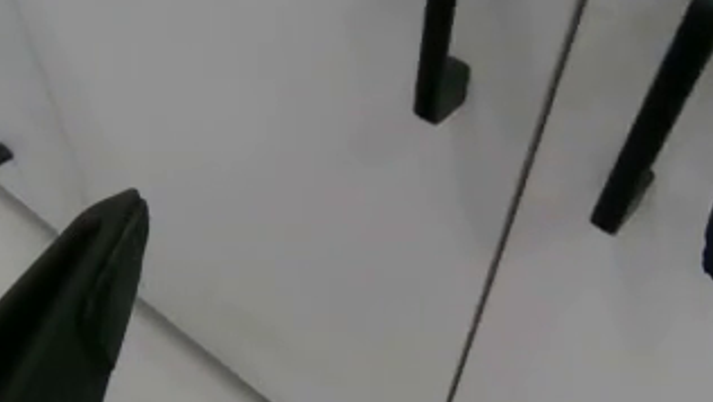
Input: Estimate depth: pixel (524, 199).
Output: approx. 30.4 cm
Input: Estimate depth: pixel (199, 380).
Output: approx. 82.6 cm
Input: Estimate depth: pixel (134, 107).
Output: approx. 50.0 cm
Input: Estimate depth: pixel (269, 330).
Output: approx. 58.8 cm
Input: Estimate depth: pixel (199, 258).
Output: approx. 59.5 cm
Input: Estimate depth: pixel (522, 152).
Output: approx. 28.9 cm
